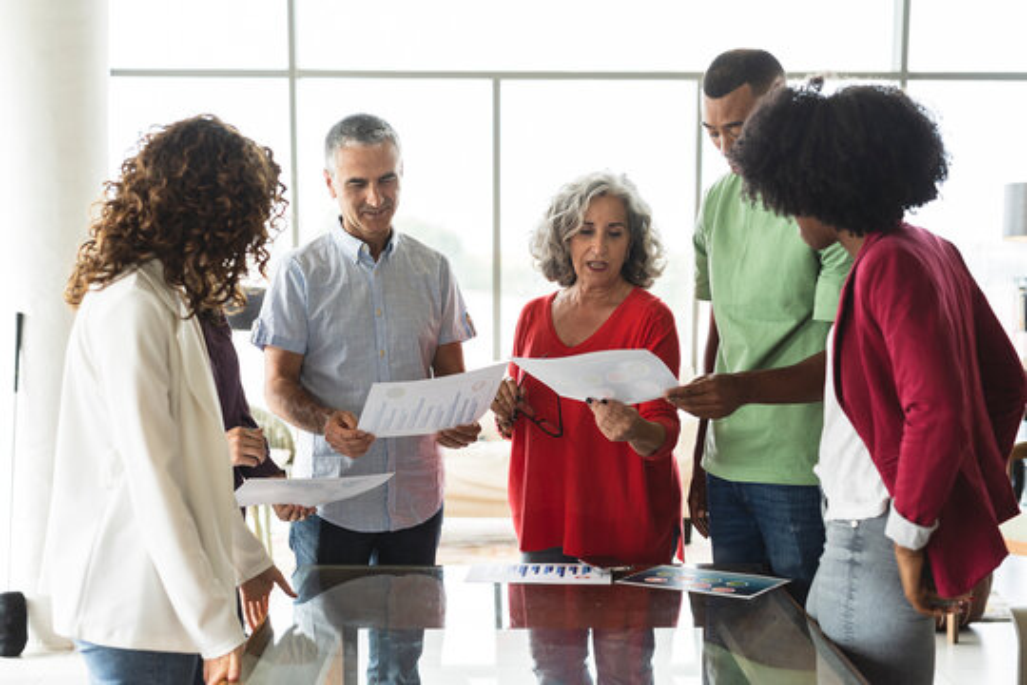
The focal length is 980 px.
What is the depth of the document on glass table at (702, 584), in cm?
171.1
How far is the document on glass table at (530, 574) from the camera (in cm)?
178.7
